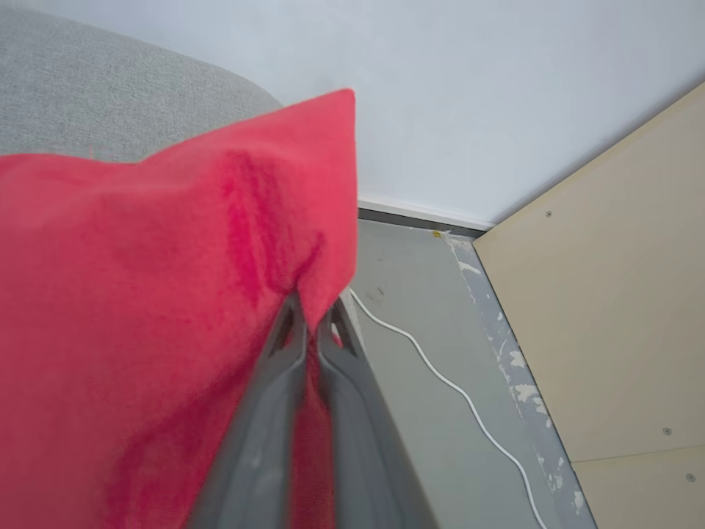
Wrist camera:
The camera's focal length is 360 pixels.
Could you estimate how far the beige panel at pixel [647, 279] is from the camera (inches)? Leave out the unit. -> 26.0
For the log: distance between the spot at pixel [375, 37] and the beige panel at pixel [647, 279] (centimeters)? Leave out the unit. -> 61.8
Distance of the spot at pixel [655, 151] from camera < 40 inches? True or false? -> True
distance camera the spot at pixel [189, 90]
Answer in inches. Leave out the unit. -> 11.5
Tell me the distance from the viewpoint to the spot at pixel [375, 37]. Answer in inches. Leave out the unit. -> 19.3
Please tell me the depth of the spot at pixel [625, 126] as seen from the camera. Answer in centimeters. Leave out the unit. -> 70.5
